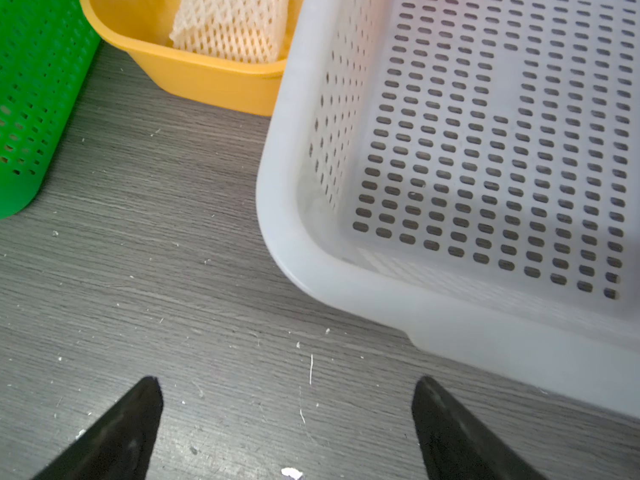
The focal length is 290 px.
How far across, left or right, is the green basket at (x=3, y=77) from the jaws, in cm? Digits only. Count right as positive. -16.5
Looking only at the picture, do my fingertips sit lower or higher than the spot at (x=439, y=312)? lower
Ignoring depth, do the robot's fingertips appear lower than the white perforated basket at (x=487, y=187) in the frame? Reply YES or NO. YES
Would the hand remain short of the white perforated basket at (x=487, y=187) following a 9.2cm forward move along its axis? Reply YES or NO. YES
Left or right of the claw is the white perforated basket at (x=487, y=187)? right
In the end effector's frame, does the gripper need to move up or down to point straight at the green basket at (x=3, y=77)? up
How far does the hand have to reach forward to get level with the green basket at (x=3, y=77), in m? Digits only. 0.116
